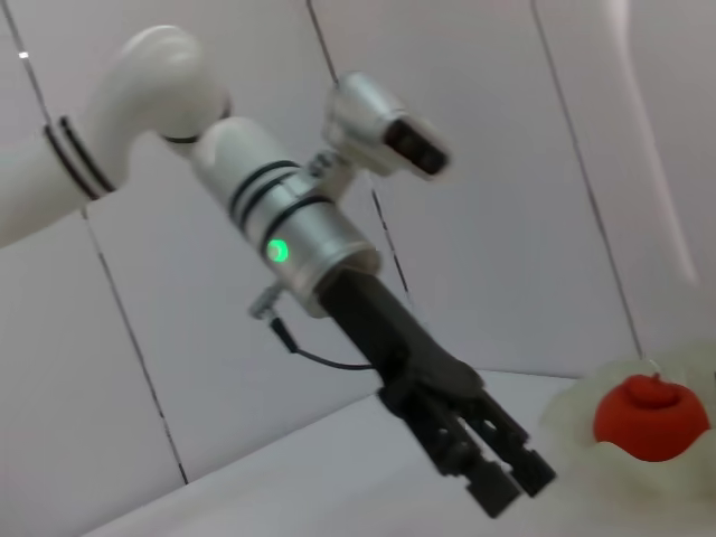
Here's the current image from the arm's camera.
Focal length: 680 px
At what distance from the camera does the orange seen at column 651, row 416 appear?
Seen from the camera, the orange seen at column 651, row 416 lies at a depth of 52.4 cm.
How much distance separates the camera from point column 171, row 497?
Looking through the camera, point column 171, row 497 is about 86.1 cm away.
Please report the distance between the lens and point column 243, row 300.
Point column 243, row 300 has a depth from the camera of 96.1 cm.
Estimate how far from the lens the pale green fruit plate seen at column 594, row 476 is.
In this image, the depth of the pale green fruit plate seen at column 594, row 476 is roughly 55.7 cm.
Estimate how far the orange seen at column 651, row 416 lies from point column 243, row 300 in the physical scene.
The Euclidean distance from point column 243, row 300 to the orange seen at column 651, row 416 measures 59.1 cm.
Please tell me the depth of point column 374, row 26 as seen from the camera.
In camera coordinates, point column 374, row 26 has a depth of 92.5 cm.
